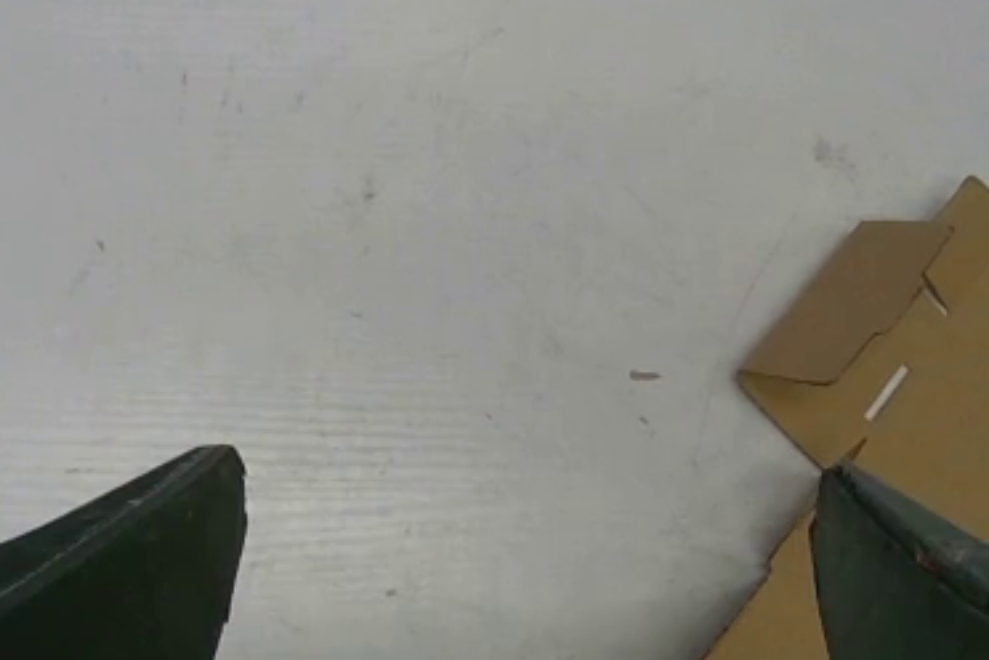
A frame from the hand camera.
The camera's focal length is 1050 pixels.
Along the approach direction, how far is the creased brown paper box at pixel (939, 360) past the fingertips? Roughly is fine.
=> ~8 in.
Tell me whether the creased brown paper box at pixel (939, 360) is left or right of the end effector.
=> Right.
